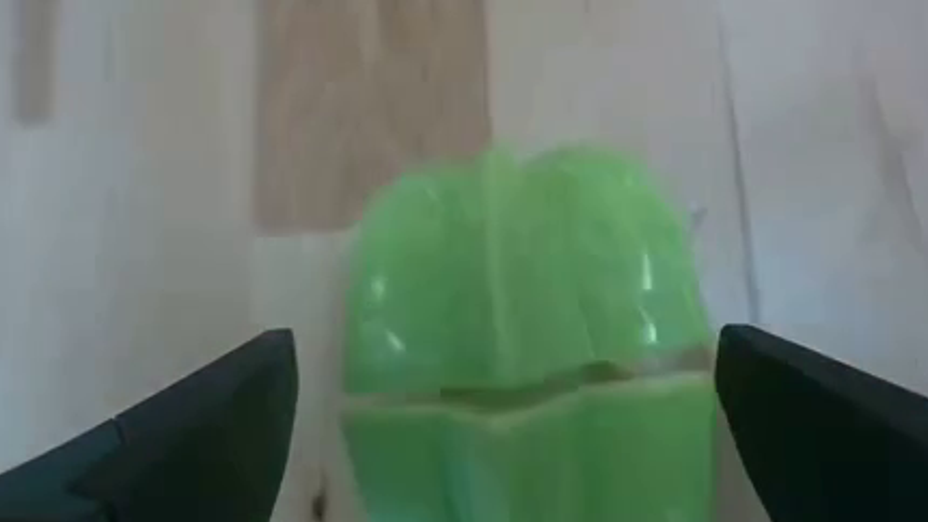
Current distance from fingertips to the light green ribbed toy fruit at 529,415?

23 millimeters

